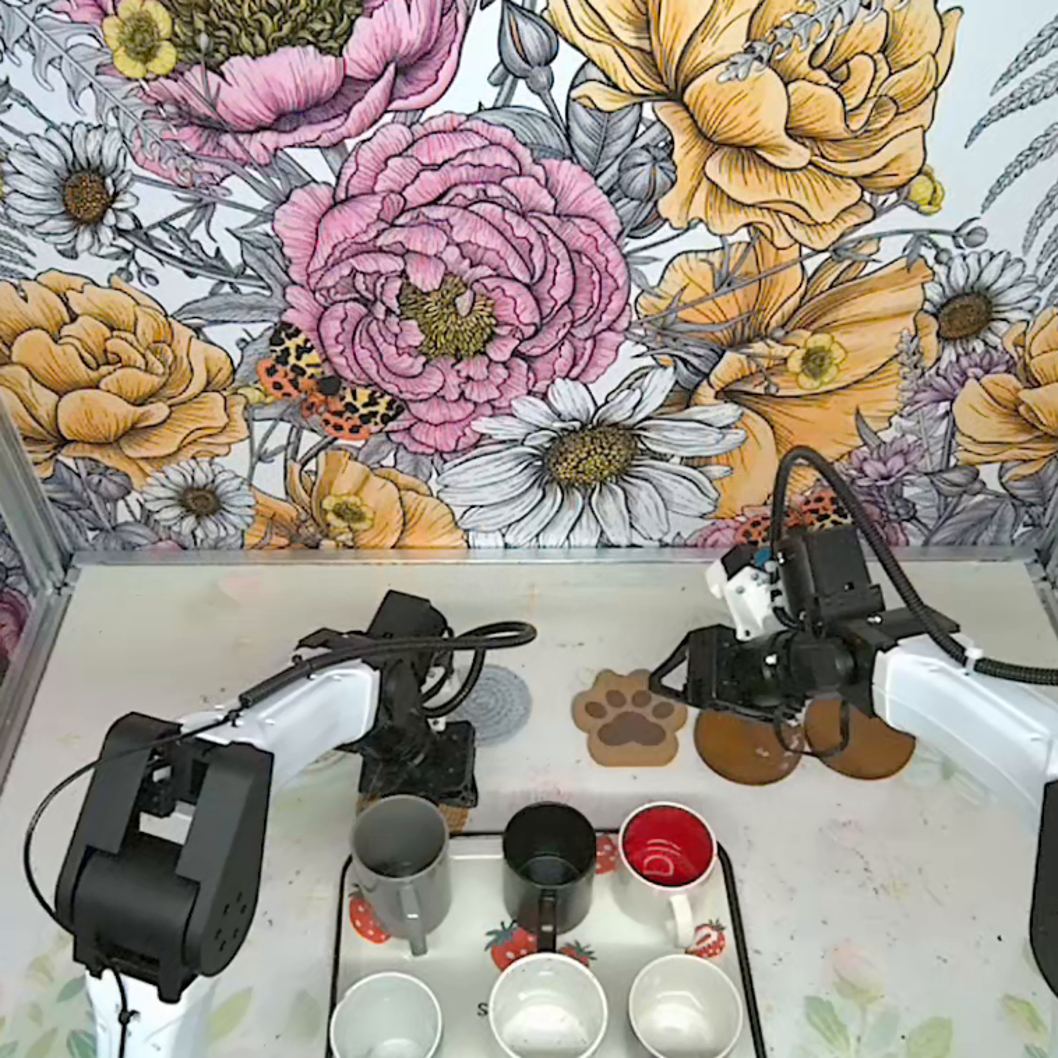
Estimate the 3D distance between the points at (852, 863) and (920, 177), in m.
0.627
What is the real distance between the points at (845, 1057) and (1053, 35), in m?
0.855
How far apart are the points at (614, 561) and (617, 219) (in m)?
0.436
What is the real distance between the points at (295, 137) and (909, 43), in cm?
52.3
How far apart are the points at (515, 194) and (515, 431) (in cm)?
26.2
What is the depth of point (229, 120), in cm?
91.6
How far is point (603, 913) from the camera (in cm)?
95.5
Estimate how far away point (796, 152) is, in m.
0.936
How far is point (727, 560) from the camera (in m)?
0.926
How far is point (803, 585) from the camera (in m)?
0.804
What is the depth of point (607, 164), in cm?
94.5
